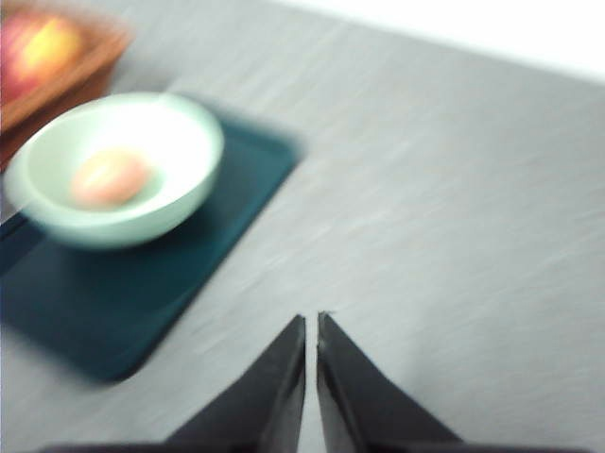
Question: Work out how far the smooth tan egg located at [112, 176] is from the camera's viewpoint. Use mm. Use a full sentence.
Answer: Along the camera's viewing axis, the smooth tan egg located at [112, 176] is 323 mm out.

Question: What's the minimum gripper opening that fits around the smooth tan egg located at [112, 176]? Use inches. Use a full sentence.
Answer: The real width of the smooth tan egg located at [112, 176] is roughly 2.3 in.

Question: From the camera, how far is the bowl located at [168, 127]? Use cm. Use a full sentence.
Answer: Measured from the camera, the bowl located at [168, 127] is 35.7 cm away.

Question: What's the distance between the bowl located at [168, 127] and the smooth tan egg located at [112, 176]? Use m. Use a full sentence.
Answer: Measured point to point, the bowl located at [168, 127] and the smooth tan egg located at [112, 176] are 0.064 m apart.

